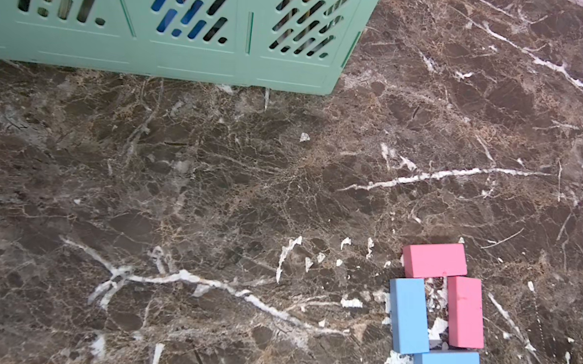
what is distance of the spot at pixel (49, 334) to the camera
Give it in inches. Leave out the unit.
9.6
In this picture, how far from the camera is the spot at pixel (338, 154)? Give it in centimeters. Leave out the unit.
32.2
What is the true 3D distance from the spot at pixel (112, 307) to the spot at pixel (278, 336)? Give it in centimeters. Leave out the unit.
12.3
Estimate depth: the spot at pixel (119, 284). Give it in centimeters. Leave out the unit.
25.9
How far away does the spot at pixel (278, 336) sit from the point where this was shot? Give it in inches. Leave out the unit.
10.5
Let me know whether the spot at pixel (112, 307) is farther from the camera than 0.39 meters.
Nope
